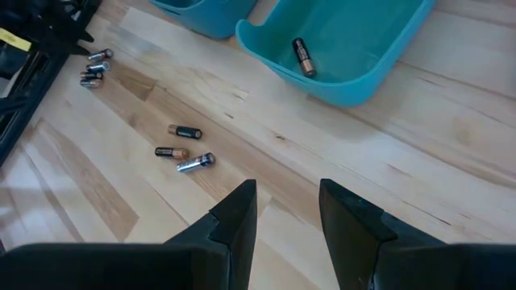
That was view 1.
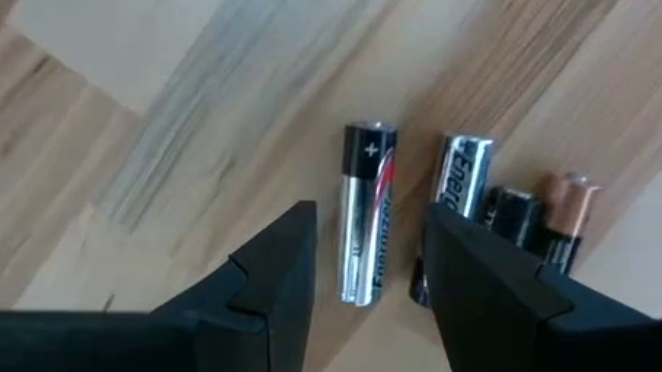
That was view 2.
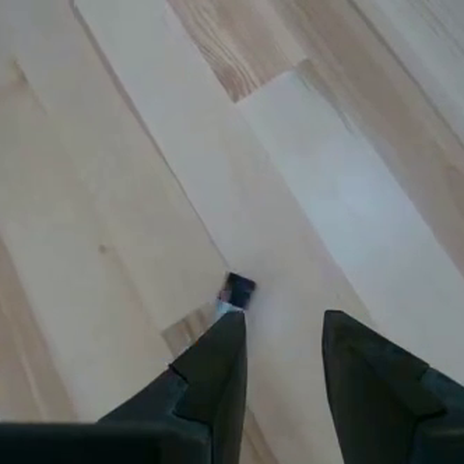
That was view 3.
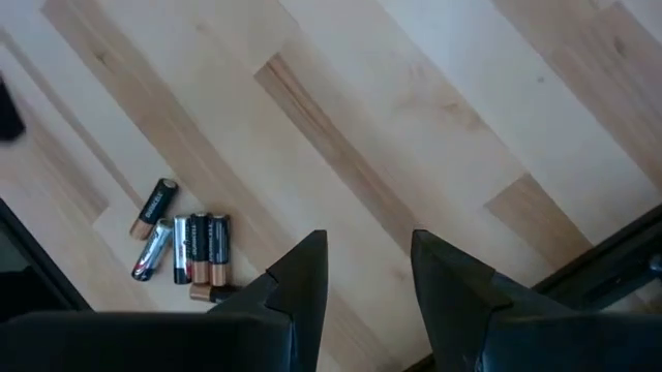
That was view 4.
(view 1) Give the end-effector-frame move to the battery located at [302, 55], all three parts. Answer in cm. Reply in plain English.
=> 3.5 centimeters to the right, 4.9 centimeters up and 21.5 centimeters forward, gripper frame.
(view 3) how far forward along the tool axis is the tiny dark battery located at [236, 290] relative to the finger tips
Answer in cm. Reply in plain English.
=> 9.7 centimeters.
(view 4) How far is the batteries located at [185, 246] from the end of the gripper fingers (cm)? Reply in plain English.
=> Approximately 17.2 centimeters.
